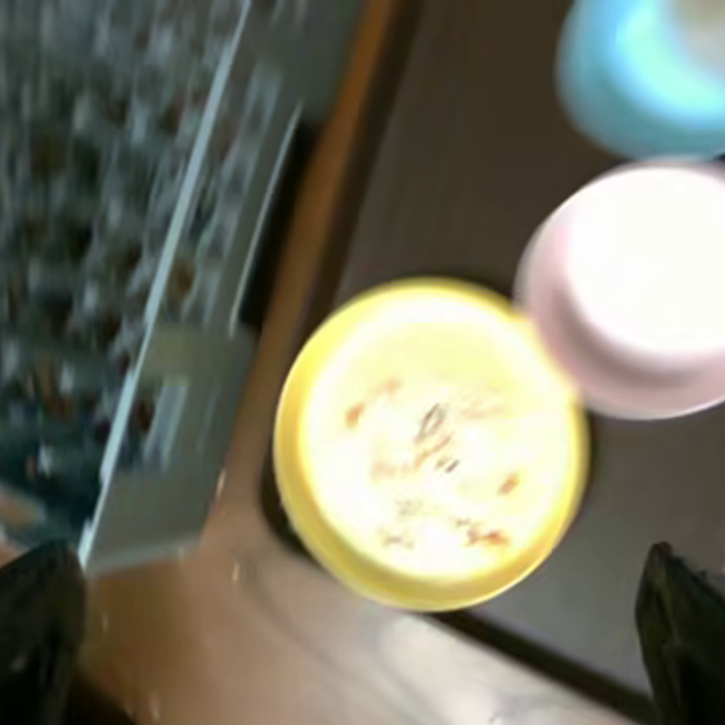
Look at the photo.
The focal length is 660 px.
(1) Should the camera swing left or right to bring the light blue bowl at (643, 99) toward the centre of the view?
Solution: right
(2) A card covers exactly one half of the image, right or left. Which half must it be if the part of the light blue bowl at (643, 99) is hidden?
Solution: right
